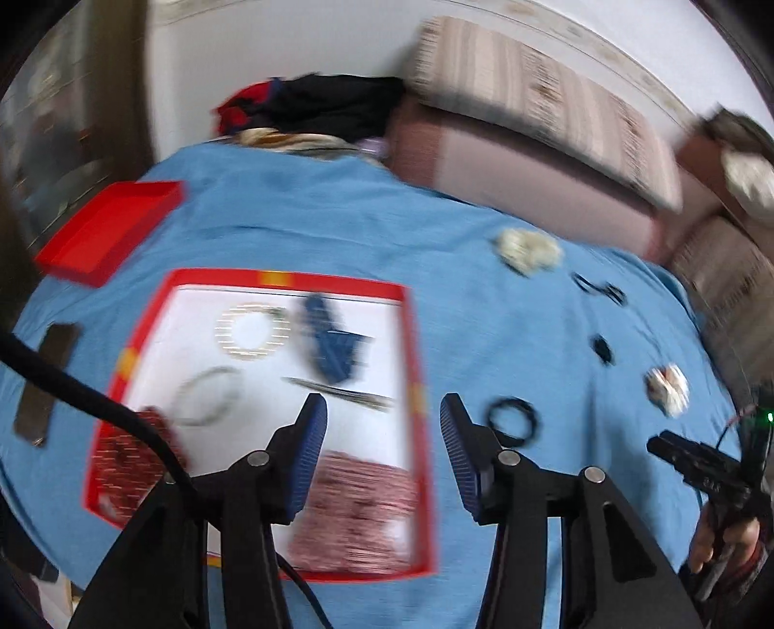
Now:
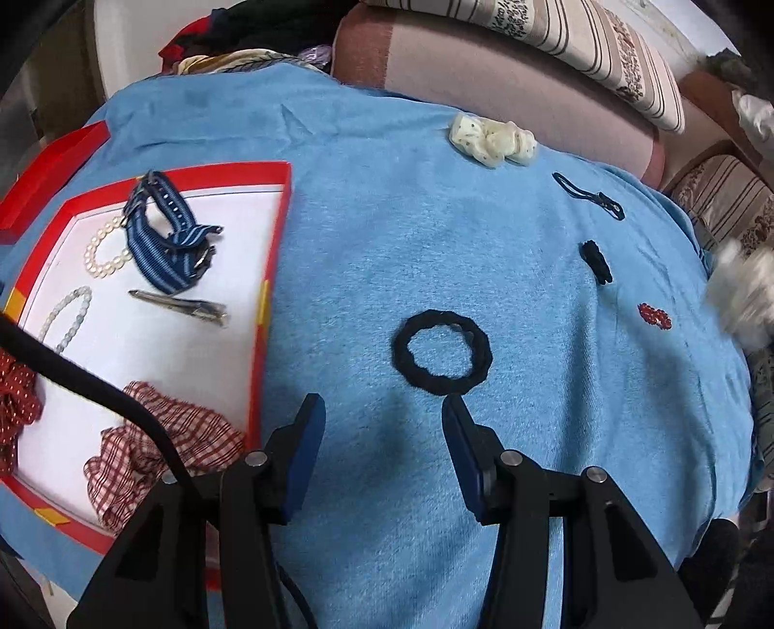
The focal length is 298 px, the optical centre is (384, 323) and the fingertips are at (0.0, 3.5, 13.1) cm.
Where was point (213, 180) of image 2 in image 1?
[340, 288]
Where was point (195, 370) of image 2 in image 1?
[372, 444]
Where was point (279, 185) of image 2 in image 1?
[397, 300]
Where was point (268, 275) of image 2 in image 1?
[415, 377]
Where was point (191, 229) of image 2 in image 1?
[340, 333]
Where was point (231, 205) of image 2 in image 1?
[357, 311]
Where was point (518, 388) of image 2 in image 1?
[554, 442]
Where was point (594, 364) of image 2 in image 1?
[600, 424]
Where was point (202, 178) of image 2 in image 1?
[330, 284]
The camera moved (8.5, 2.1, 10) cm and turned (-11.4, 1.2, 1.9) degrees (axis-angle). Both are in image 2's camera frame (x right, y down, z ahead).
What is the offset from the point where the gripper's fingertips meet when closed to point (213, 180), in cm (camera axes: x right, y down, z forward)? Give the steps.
Match in image 1: (340, 288)
Lens distortion: too large to triangulate
Depth by eye ≈ 19.2 cm
Right of the camera ≈ -14.0 cm
Down from the camera ≈ -11.7 cm
Offset = (right, down, depth) - fingertips = (-14.0, -11.7, 19.2) - (0.0, 3.5, 13.1) = (-14.0, -15.2, 6.1) cm
If I closed now, would that point be between the fingertips? no
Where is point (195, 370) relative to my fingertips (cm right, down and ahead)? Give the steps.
Match in image 1: (372, 444)
Lens distortion: too large to triangulate
Depth by eye ≈ 13.6 cm
Right of the camera ≈ -10.3 cm
Down from the camera ≈ 2.5 cm
Offset = (right, down, depth) - fingertips = (-10.3, 2.5, 13.6) - (0.0, 3.5, 13.1) = (-10.3, -1.0, 0.5) cm
If I closed now, would that point be between the fingertips? no
